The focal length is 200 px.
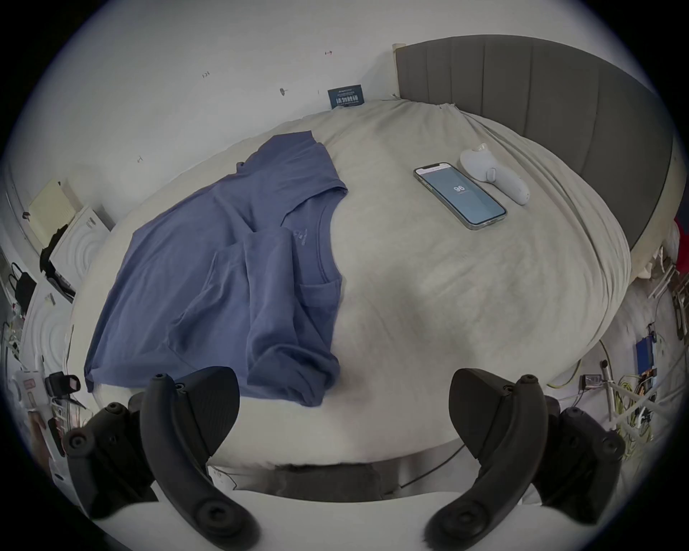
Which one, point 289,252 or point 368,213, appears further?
point 368,213

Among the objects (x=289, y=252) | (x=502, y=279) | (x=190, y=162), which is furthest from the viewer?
(x=190, y=162)

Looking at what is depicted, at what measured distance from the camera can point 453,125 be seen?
361 mm

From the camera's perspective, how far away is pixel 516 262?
0.17 meters

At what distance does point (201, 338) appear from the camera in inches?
7.38

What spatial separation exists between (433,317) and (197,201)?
55.5 cm

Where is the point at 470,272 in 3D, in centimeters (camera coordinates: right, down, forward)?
(12.1, -0.3, 17.3)

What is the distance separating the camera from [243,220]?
29.3cm

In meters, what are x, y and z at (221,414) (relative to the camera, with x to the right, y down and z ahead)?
(-0.053, 0.059, 0.063)

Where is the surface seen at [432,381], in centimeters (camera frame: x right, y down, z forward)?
(6.6, 7.9, 12.9)

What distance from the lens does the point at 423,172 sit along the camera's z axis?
0.28 metres

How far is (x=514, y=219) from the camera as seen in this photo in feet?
0.66

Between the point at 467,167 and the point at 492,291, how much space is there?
0.22 metres

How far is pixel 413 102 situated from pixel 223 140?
974 mm

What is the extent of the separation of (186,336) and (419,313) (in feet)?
0.83

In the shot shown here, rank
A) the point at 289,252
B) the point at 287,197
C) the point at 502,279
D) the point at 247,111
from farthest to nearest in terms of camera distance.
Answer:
the point at 247,111
the point at 287,197
the point at 289,252
the point at 502,279

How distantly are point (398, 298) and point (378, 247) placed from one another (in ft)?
0.21

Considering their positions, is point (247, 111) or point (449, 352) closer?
point (449, 352)

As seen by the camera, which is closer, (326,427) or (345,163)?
(326,427)

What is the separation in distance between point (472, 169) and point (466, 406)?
1.081ft

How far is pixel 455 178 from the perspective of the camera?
259 millimetres

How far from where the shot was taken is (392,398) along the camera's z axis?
0.13 metres

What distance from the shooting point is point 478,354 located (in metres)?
0.13
